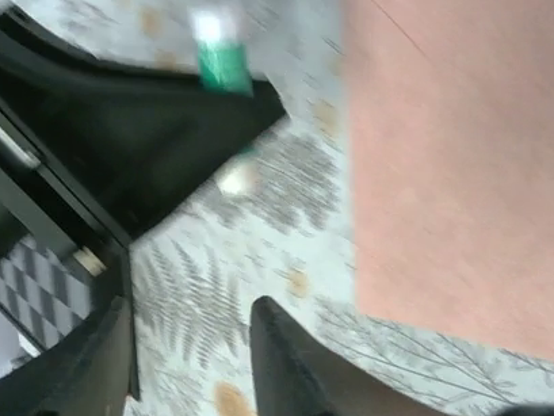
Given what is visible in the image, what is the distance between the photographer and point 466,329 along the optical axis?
0.880ft

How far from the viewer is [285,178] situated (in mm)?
333

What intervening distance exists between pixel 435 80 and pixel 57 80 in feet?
0.502

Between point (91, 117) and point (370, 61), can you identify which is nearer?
point (91, 117)

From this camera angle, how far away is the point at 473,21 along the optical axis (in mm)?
241

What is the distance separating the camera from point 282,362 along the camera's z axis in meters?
0.103

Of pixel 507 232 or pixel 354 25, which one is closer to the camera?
pixel 507 232

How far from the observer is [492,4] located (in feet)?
0.772

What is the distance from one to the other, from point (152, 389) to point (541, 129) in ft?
1.275

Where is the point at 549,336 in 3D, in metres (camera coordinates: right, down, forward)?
(0.104, 0.050, 0.241)

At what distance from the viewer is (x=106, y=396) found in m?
0.109

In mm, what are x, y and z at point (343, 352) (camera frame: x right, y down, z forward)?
(35, 80, 326)

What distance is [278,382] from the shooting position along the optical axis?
105mm

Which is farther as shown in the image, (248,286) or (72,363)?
(248,286)

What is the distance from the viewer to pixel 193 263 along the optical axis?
1.361 feet

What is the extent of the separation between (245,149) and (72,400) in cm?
16.2

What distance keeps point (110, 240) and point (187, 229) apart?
0.624 ft

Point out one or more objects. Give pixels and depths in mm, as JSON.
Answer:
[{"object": "glue stick", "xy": [222, 54], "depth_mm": 223}, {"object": "plain rectangle", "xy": [480, 133], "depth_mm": 247}]
